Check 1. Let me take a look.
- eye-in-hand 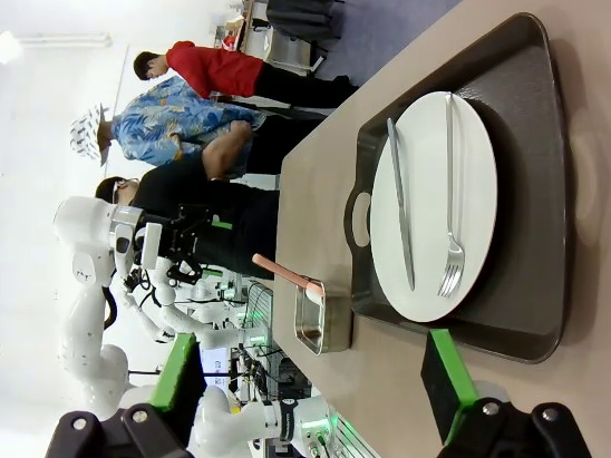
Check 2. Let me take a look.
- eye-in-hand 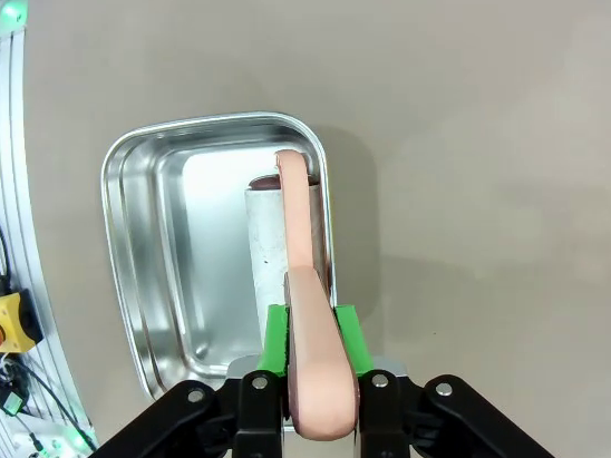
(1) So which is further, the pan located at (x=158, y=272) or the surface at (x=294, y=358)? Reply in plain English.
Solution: The pan located at (x=158, y=272) is further.
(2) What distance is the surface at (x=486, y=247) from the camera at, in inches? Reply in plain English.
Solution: It's 9.7 inches away.
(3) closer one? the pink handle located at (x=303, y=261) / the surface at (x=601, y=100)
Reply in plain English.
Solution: The pink handle located at (x=303, y=261), by the look of it.
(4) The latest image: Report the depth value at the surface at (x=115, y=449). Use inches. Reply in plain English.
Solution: About 3.0 inches.
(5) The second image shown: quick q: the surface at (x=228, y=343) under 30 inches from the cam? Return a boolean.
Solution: true
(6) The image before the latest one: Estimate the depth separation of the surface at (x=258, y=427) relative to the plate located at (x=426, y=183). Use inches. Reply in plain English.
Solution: It's 23.2 inches deeper.
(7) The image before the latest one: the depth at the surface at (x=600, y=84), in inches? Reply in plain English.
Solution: 9.2 inches from the camera.
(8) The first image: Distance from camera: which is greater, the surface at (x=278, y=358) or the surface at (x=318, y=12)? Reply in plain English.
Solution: The surface at (x=318, y=12) is more distant.
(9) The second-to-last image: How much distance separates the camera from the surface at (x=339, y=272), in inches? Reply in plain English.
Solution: Close to 29.4 inches.
